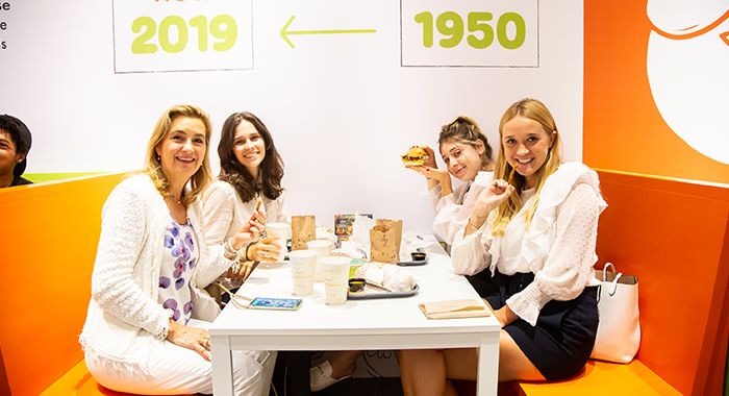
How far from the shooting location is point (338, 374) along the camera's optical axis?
2.54 metres

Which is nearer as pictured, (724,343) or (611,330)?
(724,343)

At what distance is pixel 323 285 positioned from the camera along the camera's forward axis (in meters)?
1.79

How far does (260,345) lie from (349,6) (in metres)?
2.10

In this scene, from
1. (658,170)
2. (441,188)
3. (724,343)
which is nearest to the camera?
(724,343)

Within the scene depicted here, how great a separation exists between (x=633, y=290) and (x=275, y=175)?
184 cm

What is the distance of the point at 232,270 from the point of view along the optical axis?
2.29 m

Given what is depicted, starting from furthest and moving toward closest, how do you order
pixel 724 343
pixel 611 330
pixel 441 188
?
pixel 441 188 > pixel 611 330 > pixel 724 343

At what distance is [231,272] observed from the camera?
2303 mm

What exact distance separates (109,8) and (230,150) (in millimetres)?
1124

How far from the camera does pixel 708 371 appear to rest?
1.51 metres

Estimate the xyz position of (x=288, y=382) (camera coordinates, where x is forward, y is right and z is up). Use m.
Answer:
(2.41, -0.37, -0.90)

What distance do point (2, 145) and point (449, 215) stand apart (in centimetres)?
238

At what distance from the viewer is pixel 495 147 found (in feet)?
9.66

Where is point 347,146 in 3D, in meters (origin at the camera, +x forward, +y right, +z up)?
(2.94, -0.10, 0.31)

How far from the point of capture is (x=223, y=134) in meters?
2.69

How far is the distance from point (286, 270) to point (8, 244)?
3.11 ft

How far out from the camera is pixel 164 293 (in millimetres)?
1896

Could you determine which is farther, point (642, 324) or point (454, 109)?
point (454, 109)

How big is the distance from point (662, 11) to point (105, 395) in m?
2.80

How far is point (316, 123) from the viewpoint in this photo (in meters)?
2.93

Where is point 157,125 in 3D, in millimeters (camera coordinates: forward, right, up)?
(1959, -816, 286)

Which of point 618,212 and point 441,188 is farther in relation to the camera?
point 441,188
